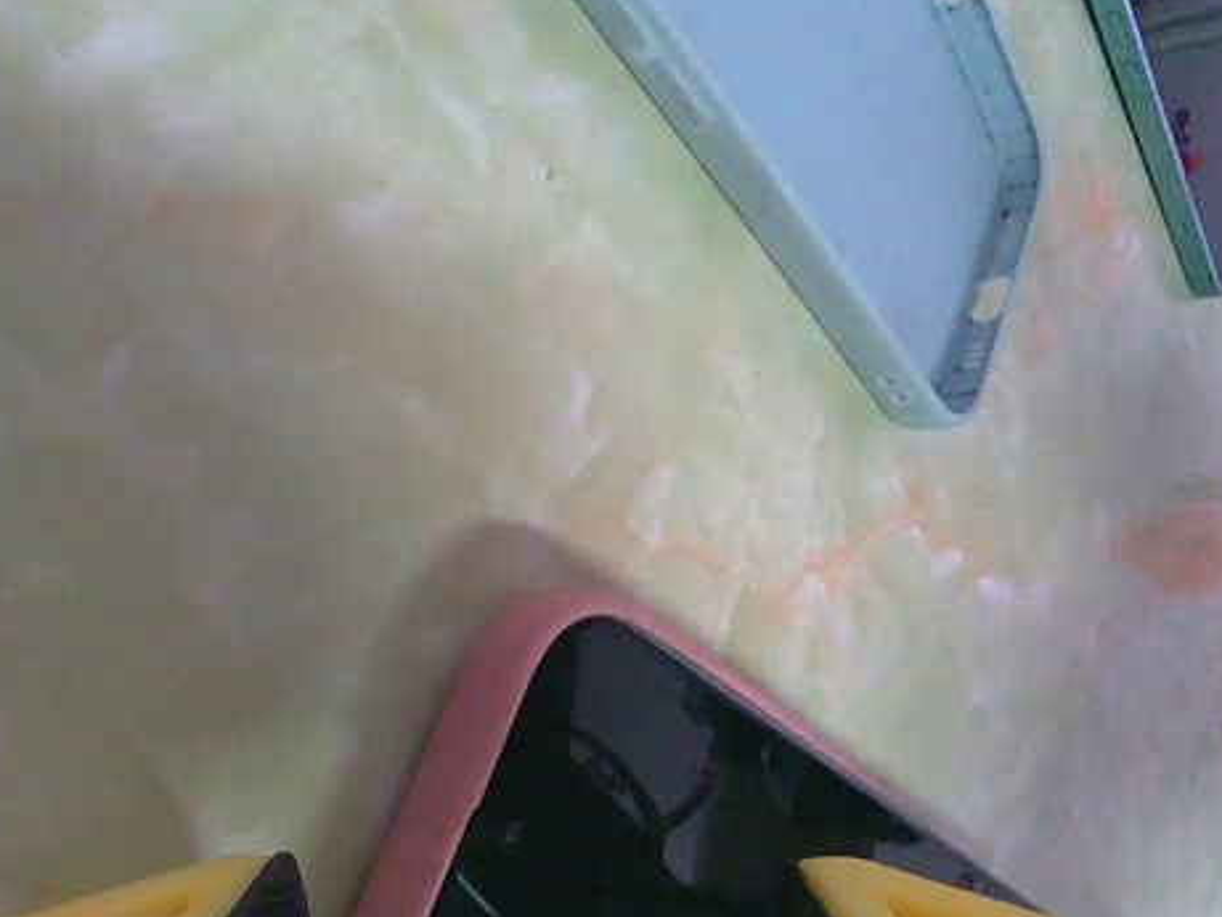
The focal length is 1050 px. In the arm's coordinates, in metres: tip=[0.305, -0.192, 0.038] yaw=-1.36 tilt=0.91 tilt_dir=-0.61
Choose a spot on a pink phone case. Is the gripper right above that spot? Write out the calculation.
Pink phone case: pixel (436, 812)
Going straight down, the gripper lands at: (449, 818)
Error right in the image ~ 0.000 m
Error up in the image ~ 0.001 m
Image right, in the arm's axes = (cos(yaw), sin(yaw)) = (cos(-1.36), sin(-1.36)) = (0.209, -0.978)
Image up, in the arm's axes = (-sin(yaw), cos(yaw)) = (0.978, 0.209)
Move = error right * image right + error up * image up = 0.000 * (0.209, -0.978) + 0.001 * (0.978, 0.209) = (0.001, 0.000) m
Target = tip + move = (0.305, -0.192) + (0.001, 0.000) = (0.306, -0.192) m
Distance to move = sqrt(0.001**2 + 0.000**2) = 0.001 m
Lined up (within 0.02 m)? 0.001 < 0.02, so yes
